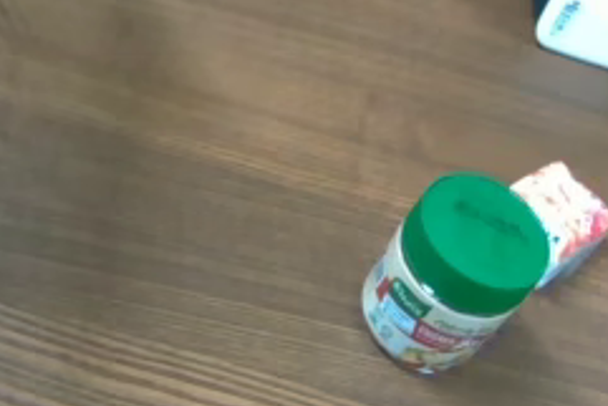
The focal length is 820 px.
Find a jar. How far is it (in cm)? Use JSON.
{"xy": [455, 278], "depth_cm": 36.3}
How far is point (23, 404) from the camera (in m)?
0.354
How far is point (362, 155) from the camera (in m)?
0.513
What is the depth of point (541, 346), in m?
0.448
